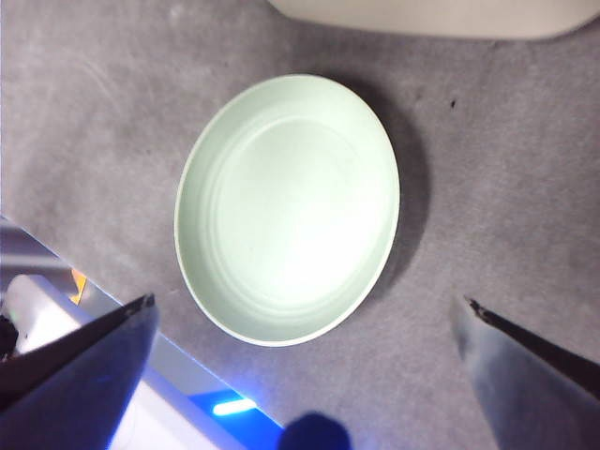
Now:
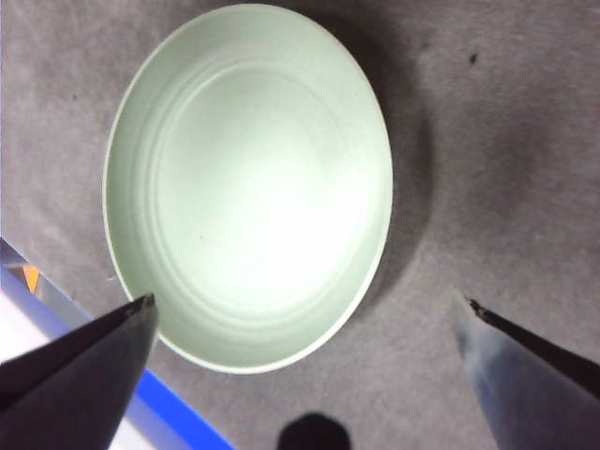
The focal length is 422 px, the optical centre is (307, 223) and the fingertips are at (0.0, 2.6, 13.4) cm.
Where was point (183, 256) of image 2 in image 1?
[236, 265]
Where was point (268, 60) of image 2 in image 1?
[305, 114]
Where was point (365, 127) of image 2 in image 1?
[378, 154]
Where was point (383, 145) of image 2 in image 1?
[392, 165]
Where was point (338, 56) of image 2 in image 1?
[358, 106]
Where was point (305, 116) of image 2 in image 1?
[332, 152]
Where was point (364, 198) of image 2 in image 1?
[378, 205]
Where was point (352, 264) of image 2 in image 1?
[372, 254]
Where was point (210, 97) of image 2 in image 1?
[260, 144]
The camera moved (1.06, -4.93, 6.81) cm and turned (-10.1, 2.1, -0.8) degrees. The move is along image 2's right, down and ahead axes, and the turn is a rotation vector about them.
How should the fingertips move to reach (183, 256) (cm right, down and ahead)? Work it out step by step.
Match in image 1: (236, 265)
Lens distortion: small
Without the rotation = (236, 265) rotated by (10.1, -2.1, 0.8) degrees = (220, 189)
Disparity in y = 189 - 256 = -67 px
Pixels from centre = 189 - 223 = -34 px
Depth = (focal length · move down - pixels from centre · move ahead) / disparity = (422 · (-4.93) - (-34) · 6.81) / (-67) = (-2080.46 - (-231.54)) / (-67) = -1848.92 / (-67) = 27.6 cm
Right of the camera = (x - centre x) · depth / focal length = (183 - 307) · 27.6 / 422 = -8.1 cm
Down from the camera = (y - centre y) · depth / focal length = (256 - 223) · 27.6 / 422 = 2.2 cm
Offset = (right, down, depth) - fingertips = (-8.1, 2.2, 27.6) - (0.0, 2.6, 13.4) = (-8.1, -0.4, 14.2) cm
Between the fingers? no
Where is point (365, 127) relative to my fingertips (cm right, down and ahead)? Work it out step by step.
Match in image 1: (378, 154)
Lens distortion: small
Without the rotation = (378, 154) rotated by (10.1, -2.1, 0.8) degrees = (367, 76)
Disparity in y = 76 - 127 = -51 px
Pixels from centre = 76 - 223 = -147 px
Depth = (focal length · move down - pixels from centre · move ahead) / disparity = (422 · (-4.93) - (-147) · 6.81) / (-51) = (-2080.46 - (-1001.07)) / (-51) = -1079.39 / (-51) = 21.2 cm
Right of the camera = (x - centre x) · depth / focal length = (365 - 307) · 21.2 / 422 = 2.9 cm
Down from the camera = (y - centre y) · depth / focal length = (127 - 223) · 21.2 / 422 = -4.8 cm
Offset = (right, down, depth) - fingertips = (2.9, -4.8, 21.2) - (0.0, 2.6, 13.4) = (2.9, -7.4, 7.8) cm
Between the fingers? no
